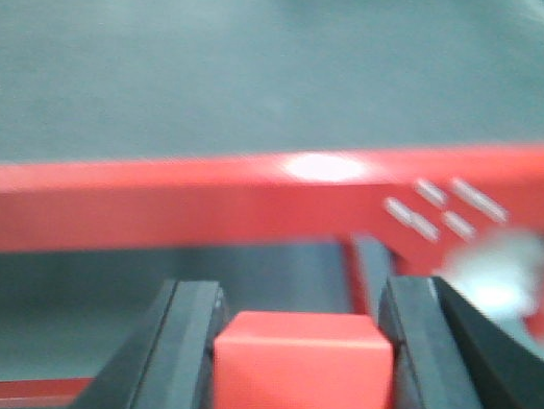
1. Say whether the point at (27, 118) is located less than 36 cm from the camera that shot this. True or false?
false
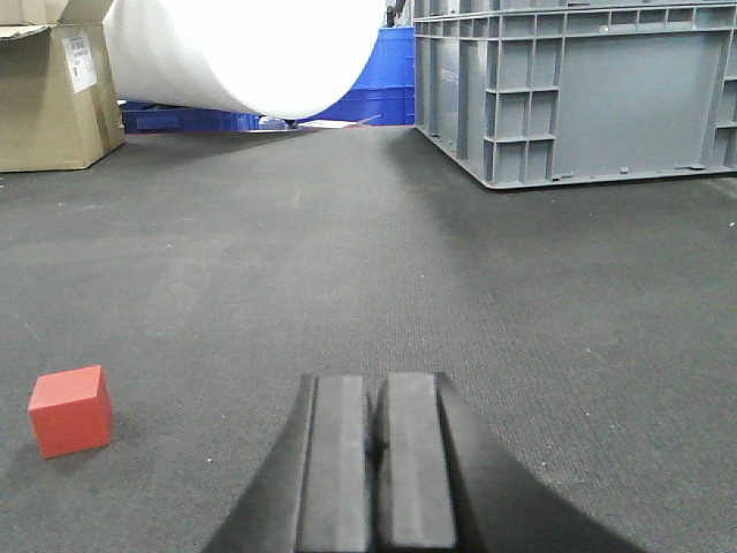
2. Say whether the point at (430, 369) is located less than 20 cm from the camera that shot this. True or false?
false
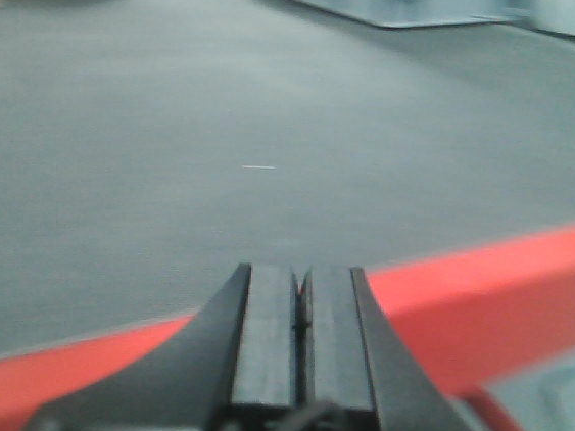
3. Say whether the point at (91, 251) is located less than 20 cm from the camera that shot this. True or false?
false
